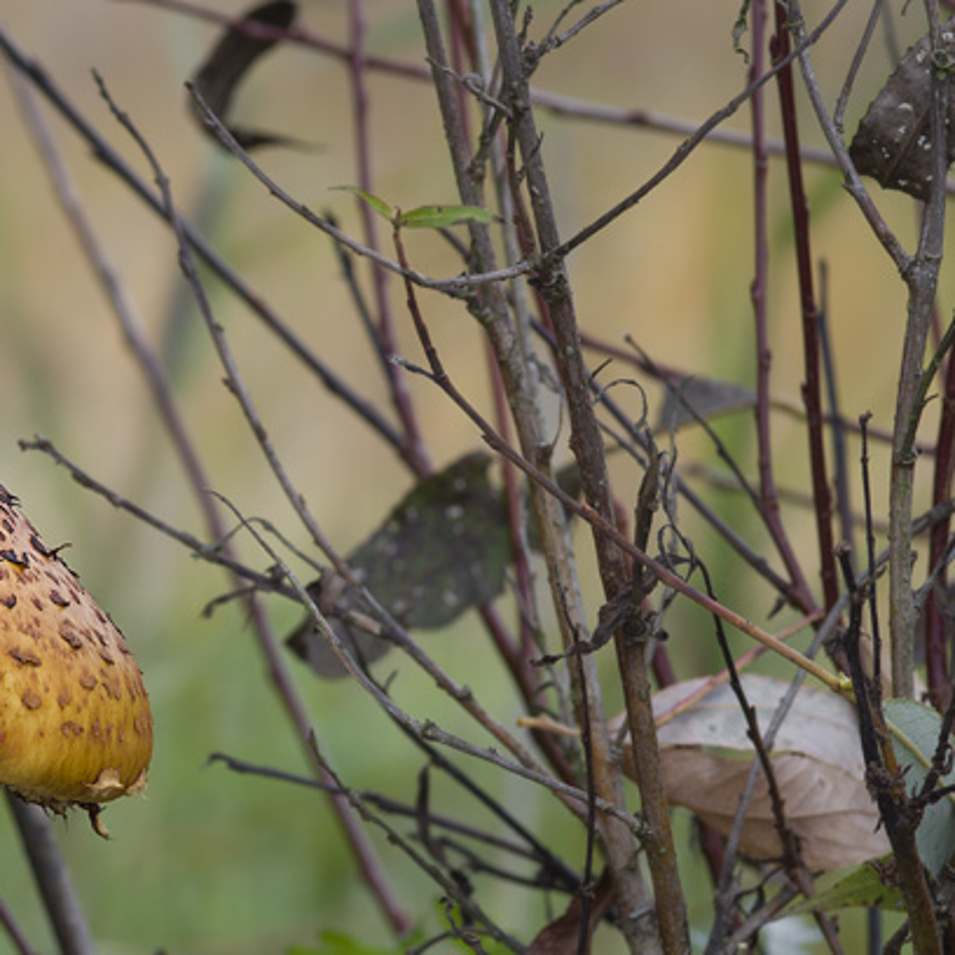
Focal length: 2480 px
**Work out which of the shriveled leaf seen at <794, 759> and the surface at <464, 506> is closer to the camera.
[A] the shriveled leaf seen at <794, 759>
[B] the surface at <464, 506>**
[A] the shriveled leaf seen at <794, 759>

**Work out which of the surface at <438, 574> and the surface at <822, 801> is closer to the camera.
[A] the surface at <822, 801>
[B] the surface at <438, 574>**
[A] the surface at <822, 801>

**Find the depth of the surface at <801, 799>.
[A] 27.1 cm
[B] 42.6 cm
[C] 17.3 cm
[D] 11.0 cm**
[B] 42.6 cm

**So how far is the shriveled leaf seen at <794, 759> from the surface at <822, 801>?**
0.9 cm

